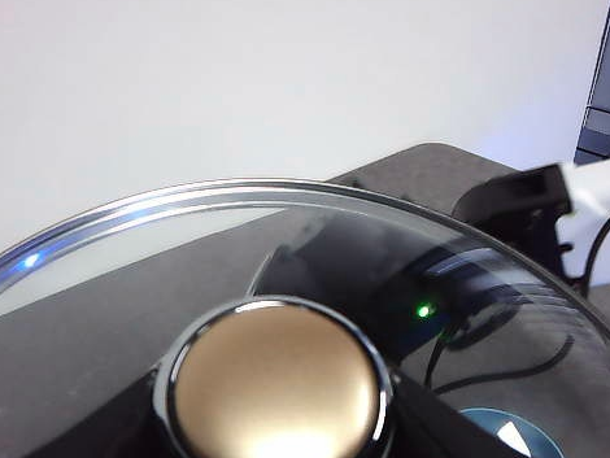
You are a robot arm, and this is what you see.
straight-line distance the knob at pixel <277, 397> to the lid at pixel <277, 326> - 0.015 meters.
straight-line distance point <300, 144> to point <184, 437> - 1.044 meters.
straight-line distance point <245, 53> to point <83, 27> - 0.267 meters.
